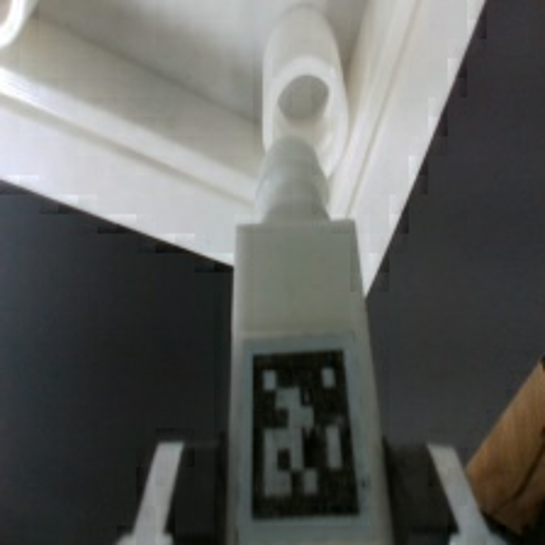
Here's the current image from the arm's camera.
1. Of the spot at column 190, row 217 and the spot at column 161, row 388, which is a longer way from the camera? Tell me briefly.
Farther: the spot at column 161, row 388
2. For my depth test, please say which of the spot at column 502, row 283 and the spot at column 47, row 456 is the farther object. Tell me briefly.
The spot at column 47, row 456 is deeper.
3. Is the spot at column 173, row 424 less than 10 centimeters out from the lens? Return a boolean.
false
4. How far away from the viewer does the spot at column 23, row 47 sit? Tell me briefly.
I'd estimate 14.4 centimeters.
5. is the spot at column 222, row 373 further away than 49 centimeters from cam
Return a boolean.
false
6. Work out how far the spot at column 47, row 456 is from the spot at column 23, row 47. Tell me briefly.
Just about 19.1 centimeters.
